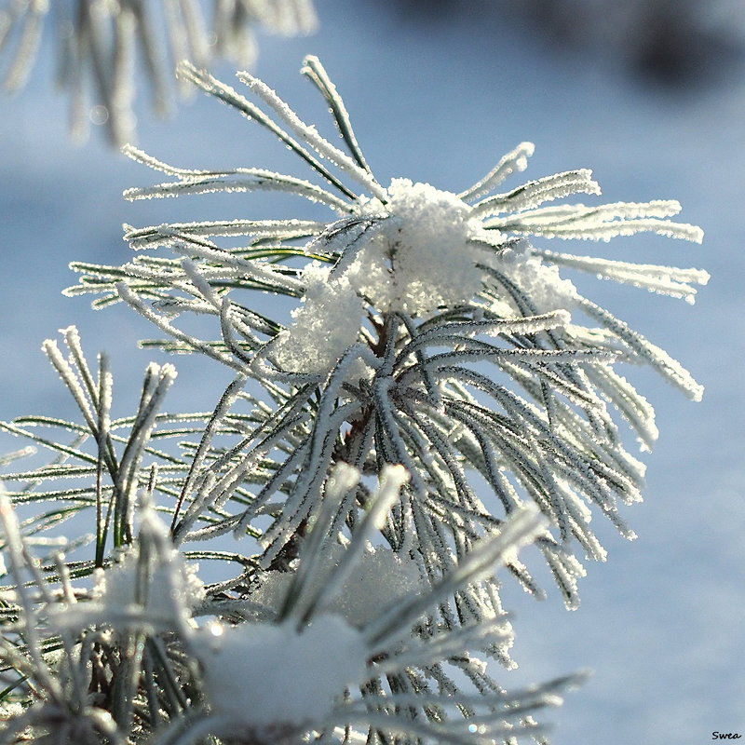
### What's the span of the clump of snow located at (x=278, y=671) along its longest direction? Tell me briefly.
Looks like 1.0 inches.

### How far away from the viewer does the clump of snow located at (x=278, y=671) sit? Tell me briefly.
8.6 inches.

